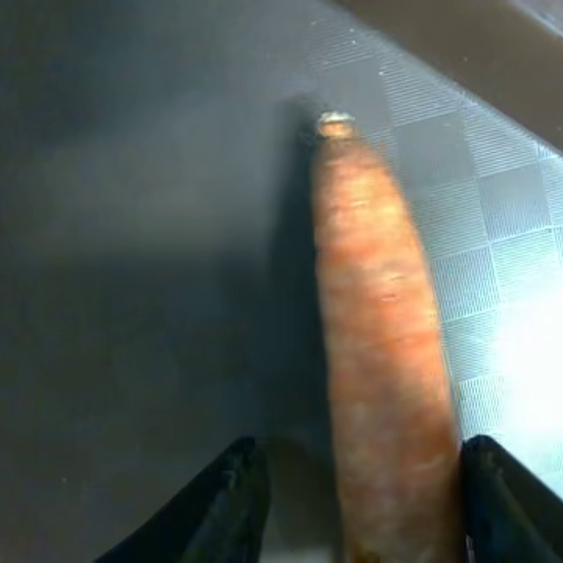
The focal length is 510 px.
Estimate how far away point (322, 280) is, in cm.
8.5
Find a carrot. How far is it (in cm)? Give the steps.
Pixel: (394, 432)
Endpoints: (325, 344), (440, 333)
Apparent size = √((440 - 325)² + (344 - 333)²) = 116 px
Physical size ≈ 2.0 cm
Depth = focal length · physical size / apparent size = 510 · 2.0 / 116 = 8.8 cm
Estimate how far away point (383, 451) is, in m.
0.081
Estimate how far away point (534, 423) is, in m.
0.102
